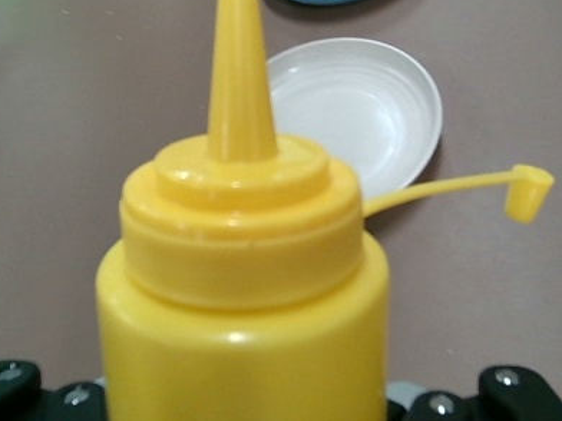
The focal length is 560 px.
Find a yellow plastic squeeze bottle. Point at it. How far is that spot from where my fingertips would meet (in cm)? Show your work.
Where the fingertips would meet: at (266, 347), depth ≈ 16.4 cm
Yellow plastic squeeze bottle: at (244, 279), depth ≈ 8.2 cm
Ahead = object depth - fingertip depth = 8.2 - 16.4 = -8.2 cm
Right of the fingertips ≈ 0.2 cm
Down from the fingertips ≈ -4.0 cm
Total distance = √(ahead² + right² + down²) = √((-8.2)² + 0.2² + (-4.0)²) = 9.1 cm
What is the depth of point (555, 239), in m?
0.386
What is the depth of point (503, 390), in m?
0.101
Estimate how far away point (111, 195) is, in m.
0.520
